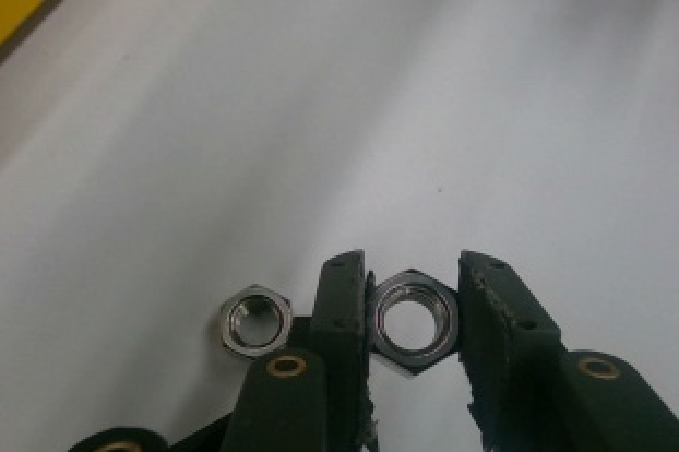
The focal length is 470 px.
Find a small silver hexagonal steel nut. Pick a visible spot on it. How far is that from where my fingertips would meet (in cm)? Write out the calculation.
Where the fingertips would meet: at (414, 289), depth ≈ 11.2 cm
Small silver hexagonal steel nut: at (411, 287), depth ≈ 9.3 cm
Forward = object depth - fingertip depth = 9.3 - 11.2 = -1.9 cm
Right of the fingertips ≈ -0.2 cm
Down from the fingertips ≈ -0.1 cm
Straight-line distance = √(forward² + right² + down²) = √((-1.9)² + (-0.2)² + (-0.1)²) = 1.9 cm
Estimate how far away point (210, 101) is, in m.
0.172
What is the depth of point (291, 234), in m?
0.157
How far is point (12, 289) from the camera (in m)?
0.141
